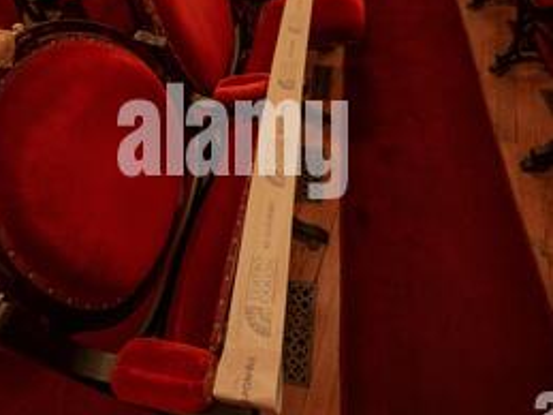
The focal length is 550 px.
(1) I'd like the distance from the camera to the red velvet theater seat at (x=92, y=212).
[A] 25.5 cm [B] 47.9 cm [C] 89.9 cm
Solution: C
